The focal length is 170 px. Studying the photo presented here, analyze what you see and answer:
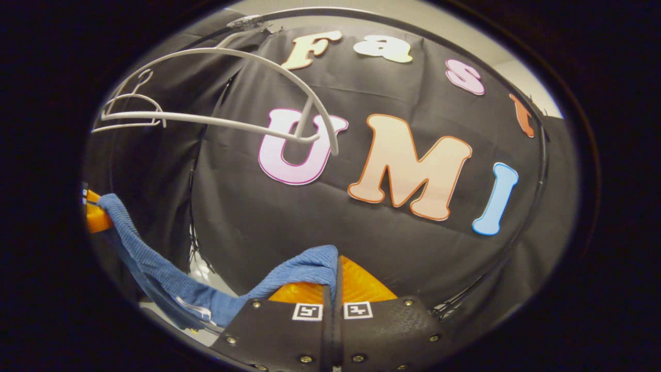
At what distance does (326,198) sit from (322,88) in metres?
0.47

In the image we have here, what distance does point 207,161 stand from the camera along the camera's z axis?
598mm

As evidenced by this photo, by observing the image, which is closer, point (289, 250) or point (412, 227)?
point (412, 227)

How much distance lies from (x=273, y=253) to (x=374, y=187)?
1.526 ft

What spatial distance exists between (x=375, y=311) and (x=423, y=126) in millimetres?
533

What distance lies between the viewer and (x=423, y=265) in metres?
0.45

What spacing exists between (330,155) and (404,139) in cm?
23.4

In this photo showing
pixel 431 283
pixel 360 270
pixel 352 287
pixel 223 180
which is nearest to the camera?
pixel 352 287

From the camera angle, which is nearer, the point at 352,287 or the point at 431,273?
the point at 352,287

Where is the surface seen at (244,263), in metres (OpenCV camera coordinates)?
(-0.412, 0.395, 0.625)

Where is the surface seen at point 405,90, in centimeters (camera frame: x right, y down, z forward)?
(25.2, -38.6, 42.2)

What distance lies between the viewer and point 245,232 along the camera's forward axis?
59.0 cm

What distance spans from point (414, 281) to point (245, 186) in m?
0.75

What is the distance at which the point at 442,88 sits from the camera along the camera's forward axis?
1.245 ft

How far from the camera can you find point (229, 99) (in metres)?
0.59

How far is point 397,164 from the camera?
45.5 cm

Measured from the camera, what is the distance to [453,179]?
40.8cm

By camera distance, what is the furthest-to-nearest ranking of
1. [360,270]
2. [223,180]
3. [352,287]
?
1. [223,180]
2. [360,270]
3. [352,287]

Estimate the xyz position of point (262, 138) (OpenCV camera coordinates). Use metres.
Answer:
(-0.264, -0.221, 0.557)

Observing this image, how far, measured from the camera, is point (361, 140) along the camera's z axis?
0.48 metres

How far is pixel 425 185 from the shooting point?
44.1 cm

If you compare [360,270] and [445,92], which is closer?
[360,270]

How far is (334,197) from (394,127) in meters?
0.31
